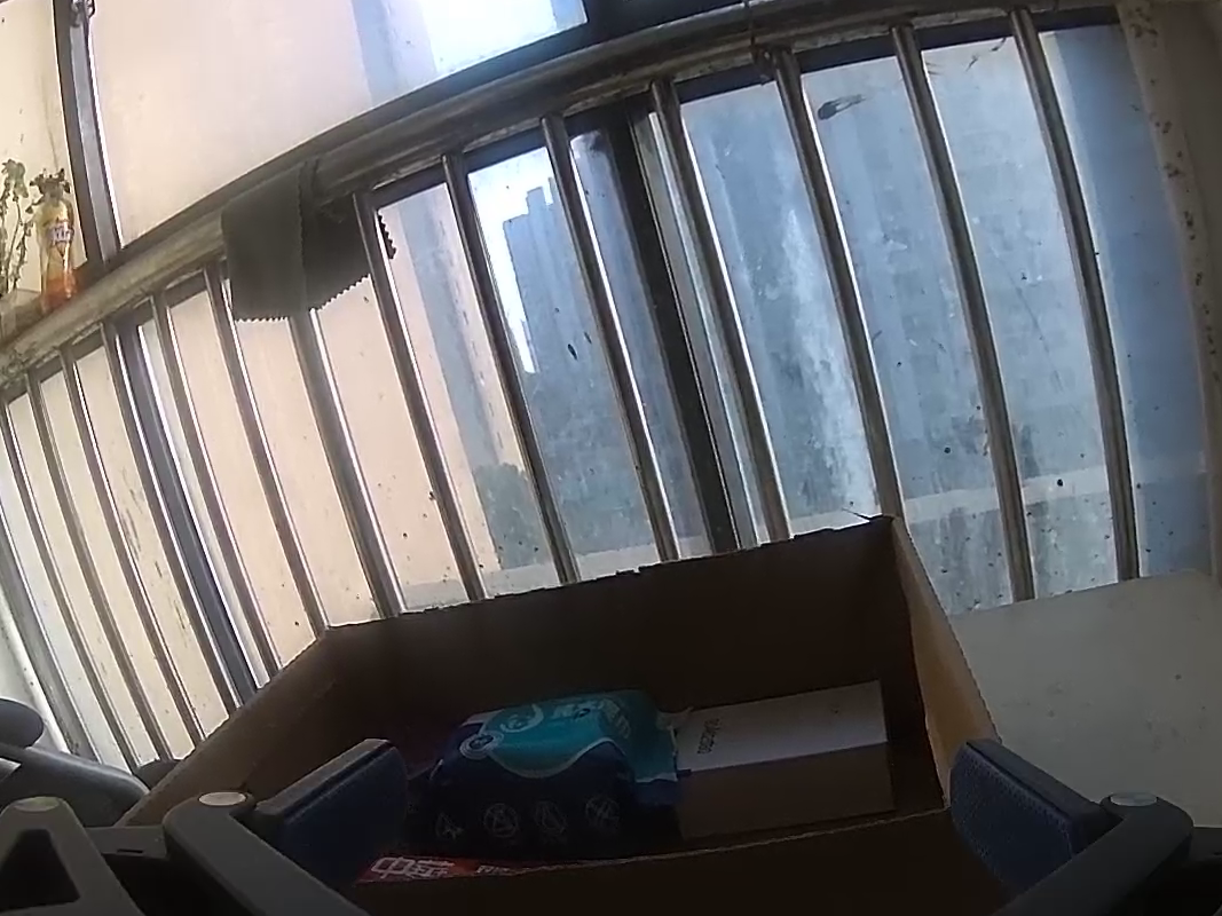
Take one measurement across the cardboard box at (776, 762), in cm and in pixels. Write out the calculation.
Actual size ~ 8.4 cm
Opposite edges: (679, 778), (886, 746)
Apparent size = sqrt((886 - 679)**2 + (778 - 746)**2) = 209 px
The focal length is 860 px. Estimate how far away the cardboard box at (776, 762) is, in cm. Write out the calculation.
Distance from the camera = focal length * actual size / apparent size = 860 * 8.4 / 209 = 34.6 cm
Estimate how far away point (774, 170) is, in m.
0.754
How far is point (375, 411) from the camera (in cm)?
90.9
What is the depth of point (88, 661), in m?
1.156
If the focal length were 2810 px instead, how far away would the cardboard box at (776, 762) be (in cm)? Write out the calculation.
Distance from the camera = focal length * actual size / apparent size = 2810 * 8.4 / 209 = 112.9 cm
